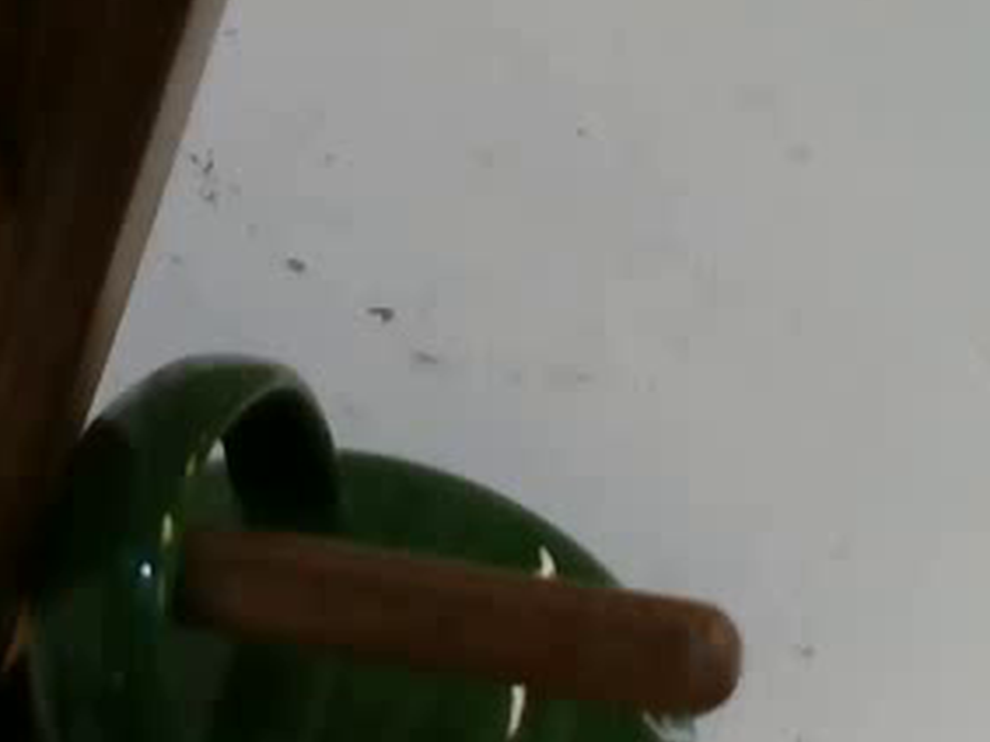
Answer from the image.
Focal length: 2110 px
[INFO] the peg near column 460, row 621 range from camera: 16.2 centimeters
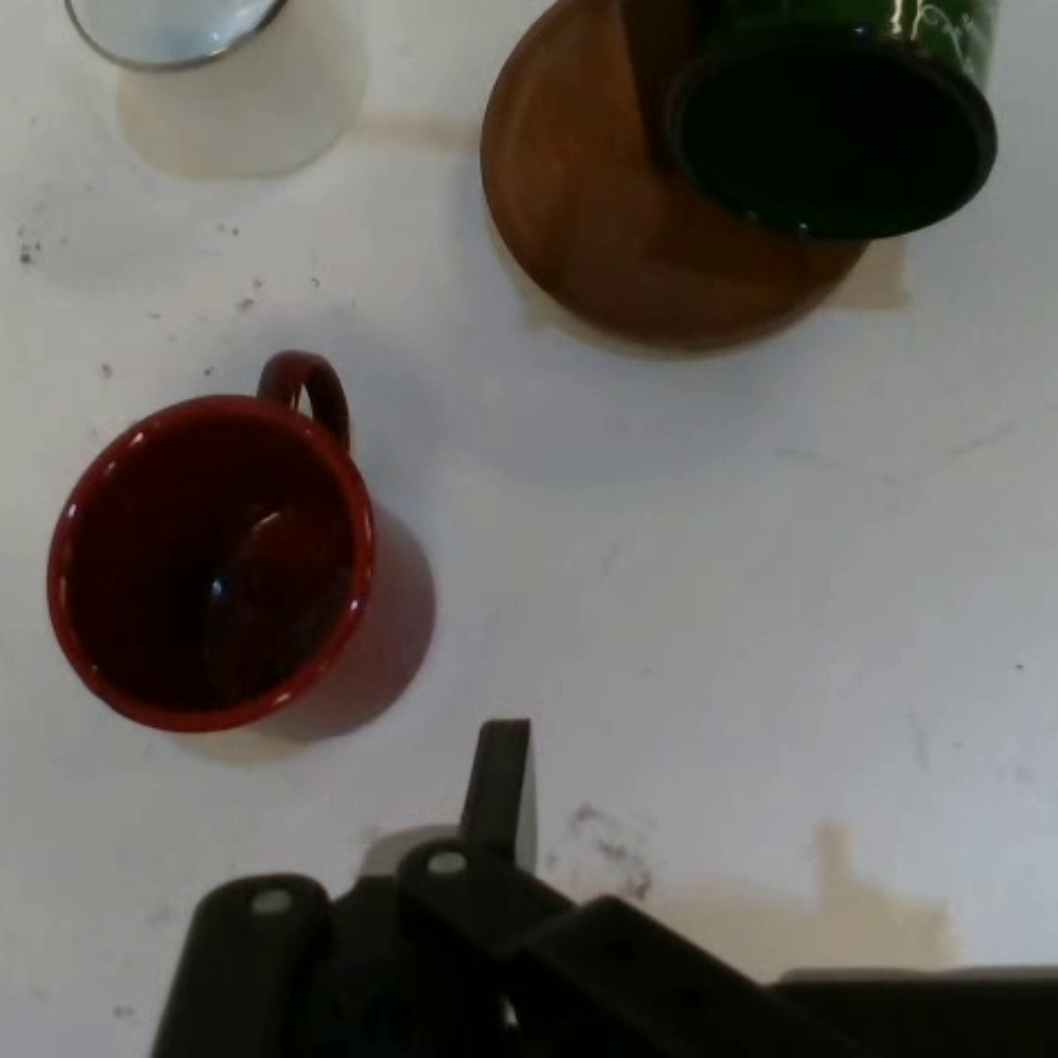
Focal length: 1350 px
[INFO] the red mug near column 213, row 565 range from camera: 48.0 centimeters
